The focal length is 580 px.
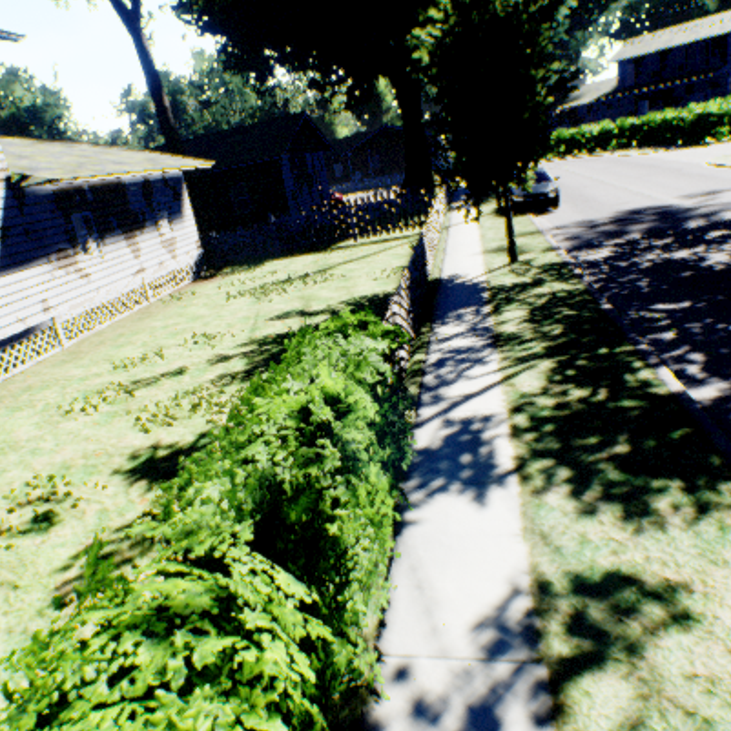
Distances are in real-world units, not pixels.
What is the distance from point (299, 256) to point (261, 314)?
10198 millimetres

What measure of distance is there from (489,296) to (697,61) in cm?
6213

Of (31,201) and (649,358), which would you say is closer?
(649,358)

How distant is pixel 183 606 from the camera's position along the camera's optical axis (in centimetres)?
264

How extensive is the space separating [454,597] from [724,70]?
6944cm

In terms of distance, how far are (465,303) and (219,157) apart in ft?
73.5

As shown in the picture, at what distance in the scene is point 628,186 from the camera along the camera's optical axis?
2711 centimetres

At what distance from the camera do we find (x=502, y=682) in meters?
3.98

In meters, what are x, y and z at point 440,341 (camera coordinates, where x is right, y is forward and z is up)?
(1.31, 10.76, 0.45)

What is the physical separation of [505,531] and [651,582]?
1203 millimetres

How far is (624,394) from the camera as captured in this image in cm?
759

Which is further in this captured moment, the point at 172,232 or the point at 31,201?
the point at 172,232

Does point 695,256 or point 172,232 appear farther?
point 172,232

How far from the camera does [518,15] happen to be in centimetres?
1346

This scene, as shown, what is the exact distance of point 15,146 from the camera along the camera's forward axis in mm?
19351

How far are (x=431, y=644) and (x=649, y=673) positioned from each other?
139 centimetres

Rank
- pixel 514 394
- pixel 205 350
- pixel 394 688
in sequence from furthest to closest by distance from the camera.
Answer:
pixel 205 350 → pixel 514 394 → pixel 394 688

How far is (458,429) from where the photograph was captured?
7430 mm

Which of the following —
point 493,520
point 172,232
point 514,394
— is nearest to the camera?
point 493,520

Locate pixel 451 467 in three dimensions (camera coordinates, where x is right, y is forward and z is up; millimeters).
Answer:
(918, 6599, -1119)

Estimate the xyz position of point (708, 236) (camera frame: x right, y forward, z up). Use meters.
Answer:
(8.51, 15.32, 3.28)

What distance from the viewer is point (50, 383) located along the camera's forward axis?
13.0 meters

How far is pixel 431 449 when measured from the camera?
23.1 feet
